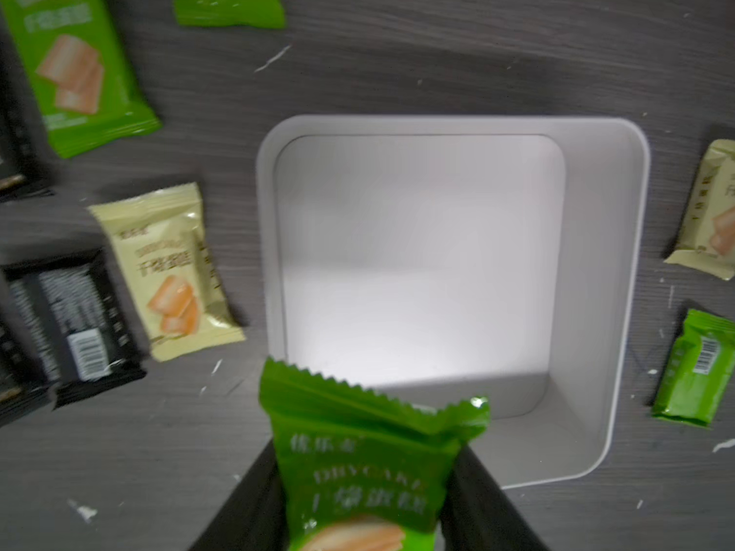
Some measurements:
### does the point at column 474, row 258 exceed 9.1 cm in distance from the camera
yep

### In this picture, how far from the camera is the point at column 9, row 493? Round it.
20 cm

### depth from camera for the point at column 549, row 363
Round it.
24 cm

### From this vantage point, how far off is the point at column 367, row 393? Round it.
7 cm

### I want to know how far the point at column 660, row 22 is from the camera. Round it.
21 cm

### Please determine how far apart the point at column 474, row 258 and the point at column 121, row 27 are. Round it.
23 cm

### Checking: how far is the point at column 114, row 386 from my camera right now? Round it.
18 cm

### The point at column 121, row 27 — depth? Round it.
16 cm

